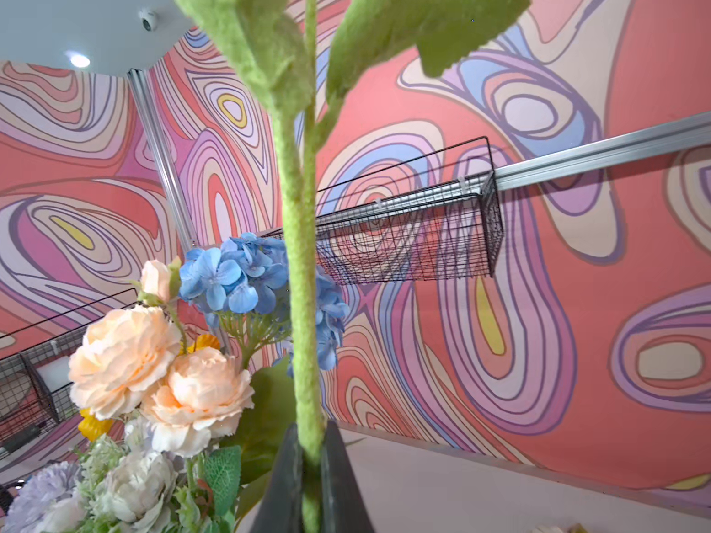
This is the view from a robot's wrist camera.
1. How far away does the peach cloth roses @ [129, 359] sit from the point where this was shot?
Approximately 184 mm
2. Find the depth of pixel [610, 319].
Approximately 481 mm
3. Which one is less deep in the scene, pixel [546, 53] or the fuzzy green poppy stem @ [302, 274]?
The fuzzy green poppy stem @ [302, 274]
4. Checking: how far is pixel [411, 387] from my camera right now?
Approximately 662 mm
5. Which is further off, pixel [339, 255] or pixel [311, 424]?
Pixel [339, 255]
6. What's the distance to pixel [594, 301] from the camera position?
Approximately 483 mm
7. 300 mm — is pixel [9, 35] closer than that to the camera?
No
